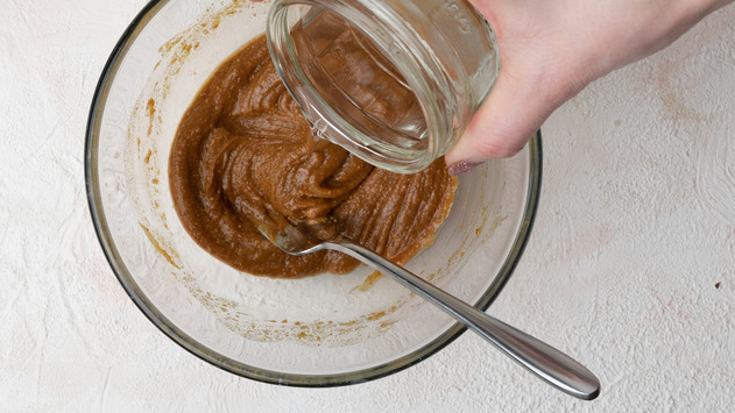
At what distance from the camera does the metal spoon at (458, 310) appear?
Relative to the camera, the metal spoon at (458, 310) sits at a depth of 12.5 in.
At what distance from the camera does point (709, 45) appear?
Relative to the camera, point (709, 45) sits at a depth of 15.5 in.
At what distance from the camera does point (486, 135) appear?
Relative to the camera, point (486, 135) sits at a depth of 11.9 in.
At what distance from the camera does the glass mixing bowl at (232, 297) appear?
Relative to the camera, the glass mixing bowl at (232, 297) sits at a depth of 14.8 in.
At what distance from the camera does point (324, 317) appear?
Relative to the camera, point (324, 317) sits at a depth of 14.8 in.
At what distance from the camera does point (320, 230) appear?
Relative to the camera, point (320, 230) sits at a depth of 14.7 in.
